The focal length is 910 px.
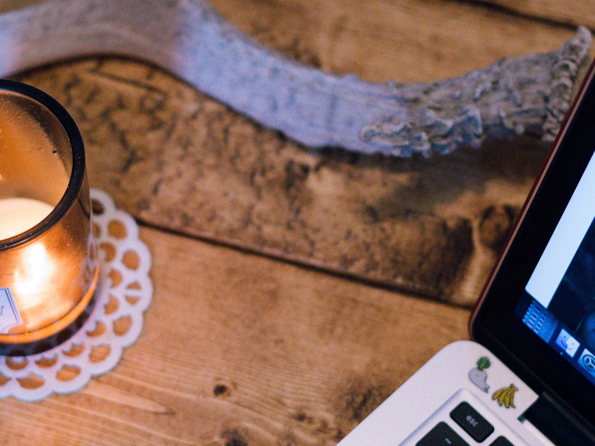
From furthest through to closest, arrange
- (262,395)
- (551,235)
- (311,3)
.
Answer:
(311,3), (262,395), (551,235)

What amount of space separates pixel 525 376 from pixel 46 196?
1.05 feet

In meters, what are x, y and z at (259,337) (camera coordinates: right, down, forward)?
(-0.03, 0.08, 0.61)

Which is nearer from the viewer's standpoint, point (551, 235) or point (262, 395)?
point (551, 235)

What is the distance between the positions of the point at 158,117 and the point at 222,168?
0.21ft

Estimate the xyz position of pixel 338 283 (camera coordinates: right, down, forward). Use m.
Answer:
(0.03, 0.04, 0.64)

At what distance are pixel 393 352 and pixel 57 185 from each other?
25 centimetres

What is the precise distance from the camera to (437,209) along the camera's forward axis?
0.66 meters

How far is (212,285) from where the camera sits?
628 millimetres

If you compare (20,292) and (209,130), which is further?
(209,130)

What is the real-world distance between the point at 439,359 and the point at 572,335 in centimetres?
8

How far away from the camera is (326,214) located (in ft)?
2.15

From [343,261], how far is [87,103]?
0.23 m

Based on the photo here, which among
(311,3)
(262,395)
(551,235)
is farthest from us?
(311,3)

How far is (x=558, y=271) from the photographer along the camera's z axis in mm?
500

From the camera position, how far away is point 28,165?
581 mm

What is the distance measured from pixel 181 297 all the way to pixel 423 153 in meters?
0.19

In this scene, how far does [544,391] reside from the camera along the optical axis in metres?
0.54

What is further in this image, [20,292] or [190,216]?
[190,216]

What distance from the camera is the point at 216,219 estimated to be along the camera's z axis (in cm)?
65

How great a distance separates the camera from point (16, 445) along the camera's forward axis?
57 cm

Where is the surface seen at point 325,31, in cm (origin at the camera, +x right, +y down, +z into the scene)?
(2, -15, 72)

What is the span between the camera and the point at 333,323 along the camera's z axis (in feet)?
2.04
